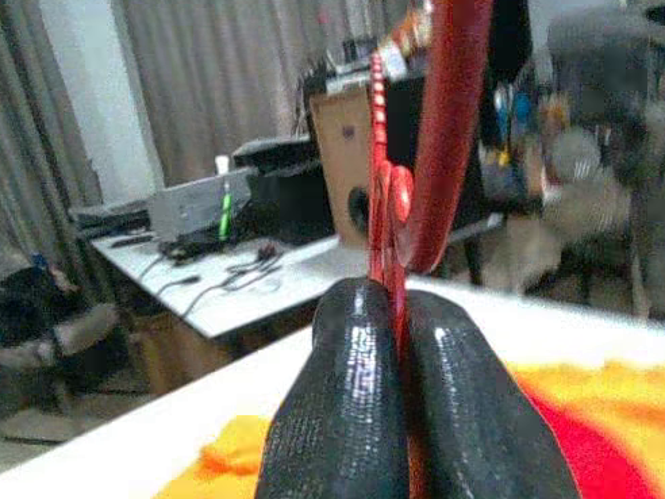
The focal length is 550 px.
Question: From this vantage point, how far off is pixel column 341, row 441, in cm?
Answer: 5.8 cm, roughly.

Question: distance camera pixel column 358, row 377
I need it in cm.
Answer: Maybe 6.5 cm.

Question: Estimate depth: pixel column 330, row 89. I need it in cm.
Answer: Depth: 118.6 cm.

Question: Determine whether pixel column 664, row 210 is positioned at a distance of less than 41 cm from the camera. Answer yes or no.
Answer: No.

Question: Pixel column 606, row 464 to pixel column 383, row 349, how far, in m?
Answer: I'd say 0.311 m.

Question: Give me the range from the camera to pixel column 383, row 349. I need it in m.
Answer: Looks like 0.071 m.

